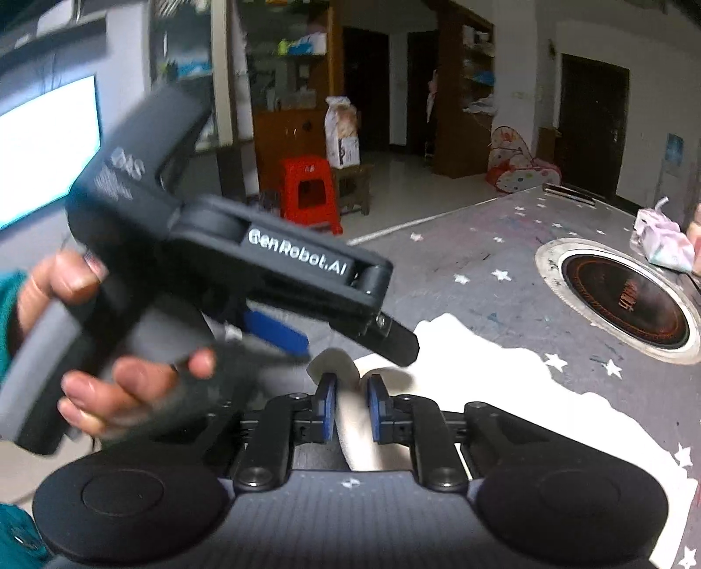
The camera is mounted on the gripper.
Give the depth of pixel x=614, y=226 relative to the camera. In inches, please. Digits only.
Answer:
22.2
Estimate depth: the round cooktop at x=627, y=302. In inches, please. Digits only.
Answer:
12.8
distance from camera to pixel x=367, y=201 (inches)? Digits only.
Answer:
94.6
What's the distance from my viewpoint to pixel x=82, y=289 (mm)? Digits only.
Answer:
96
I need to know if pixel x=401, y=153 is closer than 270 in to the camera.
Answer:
yes
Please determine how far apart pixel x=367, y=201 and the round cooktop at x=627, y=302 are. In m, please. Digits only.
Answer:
2.232
